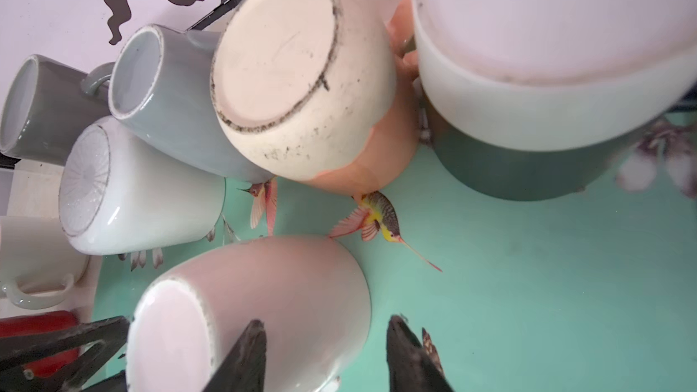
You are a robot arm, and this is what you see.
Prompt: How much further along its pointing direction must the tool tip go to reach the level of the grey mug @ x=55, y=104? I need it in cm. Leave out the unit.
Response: 14.5

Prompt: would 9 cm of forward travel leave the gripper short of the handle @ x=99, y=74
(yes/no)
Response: yes

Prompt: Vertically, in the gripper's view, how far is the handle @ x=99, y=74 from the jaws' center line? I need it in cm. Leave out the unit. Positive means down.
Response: -5.6

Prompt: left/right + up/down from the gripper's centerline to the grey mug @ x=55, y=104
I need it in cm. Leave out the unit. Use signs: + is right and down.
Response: [-20.3, -3.9]

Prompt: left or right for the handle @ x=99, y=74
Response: left

